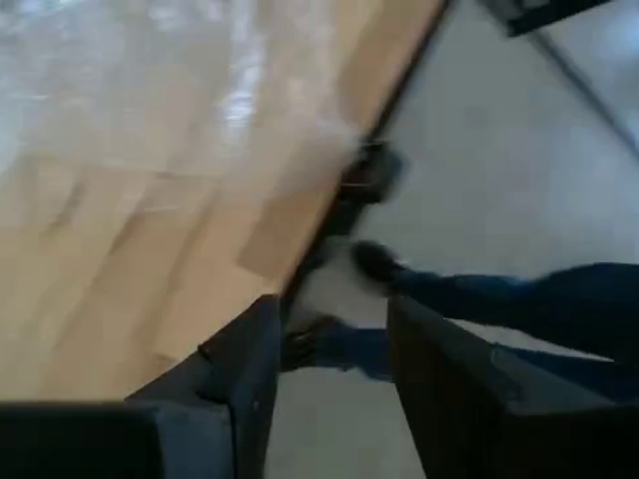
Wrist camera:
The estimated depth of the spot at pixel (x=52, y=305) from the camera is 11.9 in.
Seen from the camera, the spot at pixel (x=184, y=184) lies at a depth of 13.2 in.
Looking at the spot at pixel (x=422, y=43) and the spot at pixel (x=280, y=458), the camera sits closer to the spot at pixel (x=422, y=43).
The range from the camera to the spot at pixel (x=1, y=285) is 11.3 in.
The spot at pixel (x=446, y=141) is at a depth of 56.4 in.
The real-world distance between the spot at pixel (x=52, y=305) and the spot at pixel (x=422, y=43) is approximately 15.7 in.
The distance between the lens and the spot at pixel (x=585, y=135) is 67.9 in.
